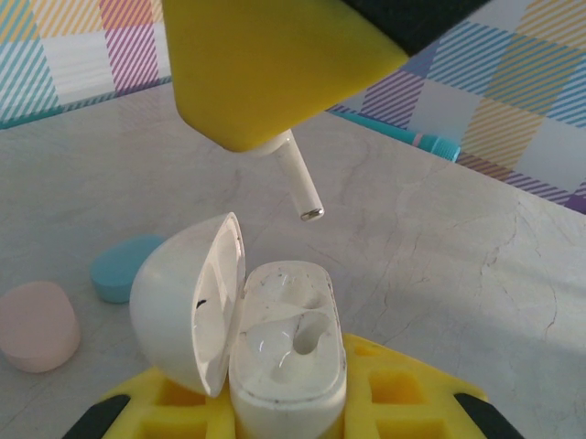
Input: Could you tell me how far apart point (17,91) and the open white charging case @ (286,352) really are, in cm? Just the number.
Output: 53.9
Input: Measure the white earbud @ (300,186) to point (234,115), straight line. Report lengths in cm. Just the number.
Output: 2.7
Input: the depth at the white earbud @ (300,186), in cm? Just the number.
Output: 8.3
